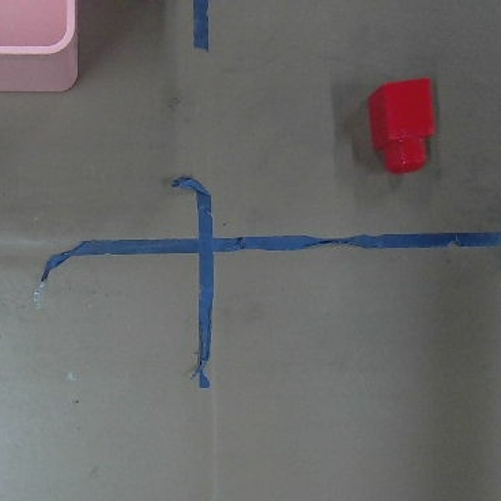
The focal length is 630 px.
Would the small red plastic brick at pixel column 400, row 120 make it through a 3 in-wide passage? yes
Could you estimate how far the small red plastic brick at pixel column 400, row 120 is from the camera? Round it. approximately 41 cm
